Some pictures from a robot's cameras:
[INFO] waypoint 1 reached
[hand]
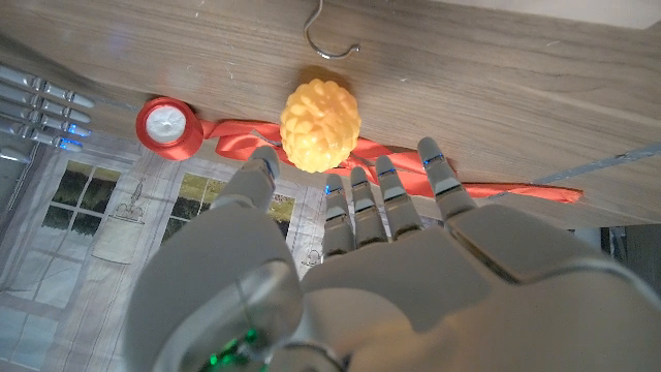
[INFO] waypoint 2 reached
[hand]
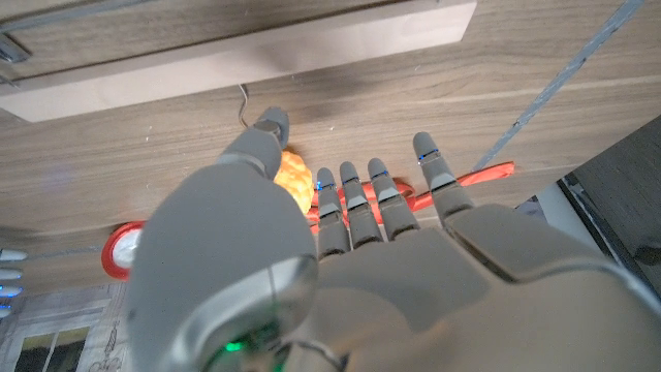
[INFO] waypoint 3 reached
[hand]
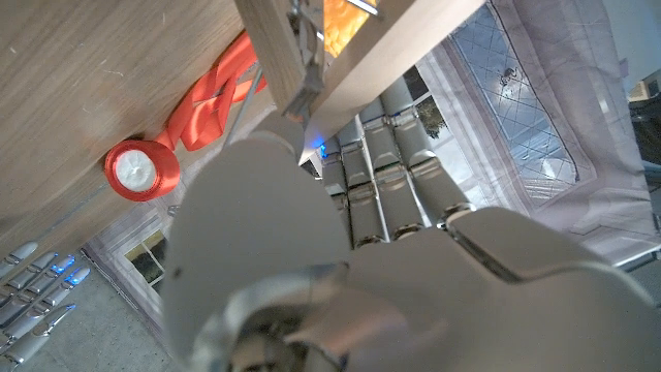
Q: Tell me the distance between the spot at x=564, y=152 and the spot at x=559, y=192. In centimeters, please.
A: 9.9 centimetres
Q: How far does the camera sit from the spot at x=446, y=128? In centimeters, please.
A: 61.4 centimetres
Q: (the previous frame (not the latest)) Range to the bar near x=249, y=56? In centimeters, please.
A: 18.3 centimetres
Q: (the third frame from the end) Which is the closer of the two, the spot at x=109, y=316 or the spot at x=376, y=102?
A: The spot at x=376, y=102
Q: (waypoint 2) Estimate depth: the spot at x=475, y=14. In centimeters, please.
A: 18.1 centimetres
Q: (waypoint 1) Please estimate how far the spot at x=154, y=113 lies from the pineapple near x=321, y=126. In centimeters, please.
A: 31.3 centimetres
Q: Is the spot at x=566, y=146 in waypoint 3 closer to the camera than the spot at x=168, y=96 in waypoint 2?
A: No
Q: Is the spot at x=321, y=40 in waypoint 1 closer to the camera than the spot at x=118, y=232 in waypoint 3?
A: Yes
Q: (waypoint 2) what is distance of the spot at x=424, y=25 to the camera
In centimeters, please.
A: 17.7 centimetres
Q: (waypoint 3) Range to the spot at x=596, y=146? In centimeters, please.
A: 59.0 centimetres
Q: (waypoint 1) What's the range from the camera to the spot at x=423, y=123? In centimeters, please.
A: 27.4 centimetres
